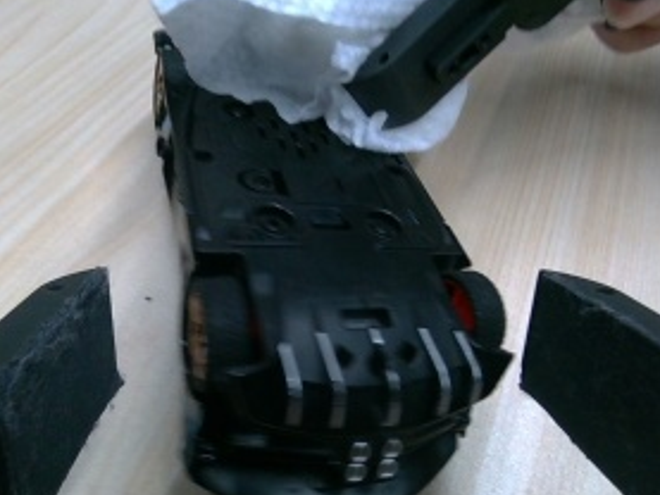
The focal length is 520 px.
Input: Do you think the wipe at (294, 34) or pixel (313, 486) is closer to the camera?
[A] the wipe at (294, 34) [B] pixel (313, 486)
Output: B
